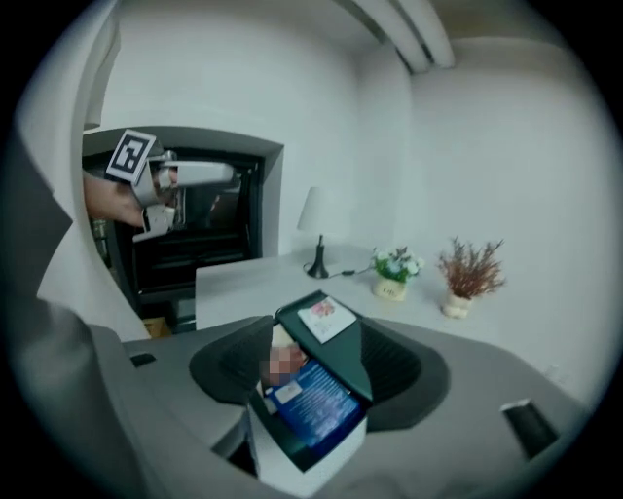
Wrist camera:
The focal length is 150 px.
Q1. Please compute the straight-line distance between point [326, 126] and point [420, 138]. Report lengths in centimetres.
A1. 59.4 centimetres

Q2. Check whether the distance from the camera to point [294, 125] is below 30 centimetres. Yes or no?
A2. no

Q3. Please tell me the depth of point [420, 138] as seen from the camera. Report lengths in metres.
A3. 0.661 metres

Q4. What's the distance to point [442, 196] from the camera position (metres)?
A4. 0.662 metres

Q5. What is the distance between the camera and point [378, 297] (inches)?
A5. 18.8 inches

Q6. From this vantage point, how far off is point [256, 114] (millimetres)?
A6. 528 millimetres

